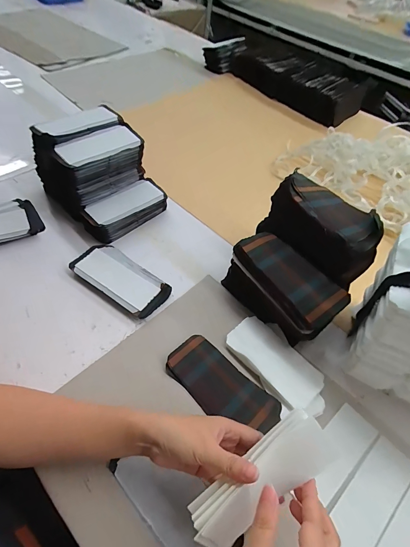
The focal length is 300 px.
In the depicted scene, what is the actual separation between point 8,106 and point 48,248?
0.62 meters

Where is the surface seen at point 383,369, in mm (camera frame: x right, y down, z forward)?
(247, 133, 418)

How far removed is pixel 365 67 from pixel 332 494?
2.25 meters

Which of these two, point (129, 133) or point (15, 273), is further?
point (129, 133)

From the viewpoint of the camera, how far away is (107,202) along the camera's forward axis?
0.56 metres

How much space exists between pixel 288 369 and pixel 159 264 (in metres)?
0.28

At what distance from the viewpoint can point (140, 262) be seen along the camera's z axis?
541mm

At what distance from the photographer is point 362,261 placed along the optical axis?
0.44 m

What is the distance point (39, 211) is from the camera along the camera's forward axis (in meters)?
0.58

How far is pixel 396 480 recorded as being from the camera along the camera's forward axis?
377mm

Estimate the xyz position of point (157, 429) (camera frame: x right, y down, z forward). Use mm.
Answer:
(-49, 163, 302)

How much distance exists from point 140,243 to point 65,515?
0.41 metres

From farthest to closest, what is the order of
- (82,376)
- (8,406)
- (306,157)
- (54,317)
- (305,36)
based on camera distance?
(305,36) → (306,157) → (54,317) → (82,376) → (8,406)

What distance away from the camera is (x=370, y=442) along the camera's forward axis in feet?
1.31

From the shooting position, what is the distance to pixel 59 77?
105.1 centimetres

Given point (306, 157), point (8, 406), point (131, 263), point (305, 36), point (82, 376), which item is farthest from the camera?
point (305, 36)

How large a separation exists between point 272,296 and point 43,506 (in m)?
0.50

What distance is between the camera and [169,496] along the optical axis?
0.34 metres

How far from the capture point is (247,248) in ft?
1.52

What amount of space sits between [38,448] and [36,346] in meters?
0.15

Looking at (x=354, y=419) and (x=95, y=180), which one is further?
(x=95, y=180)

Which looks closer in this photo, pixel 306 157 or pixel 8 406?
pixel 8 406

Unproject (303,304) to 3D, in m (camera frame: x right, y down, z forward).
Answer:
(0.138, 0.044, 0.423)
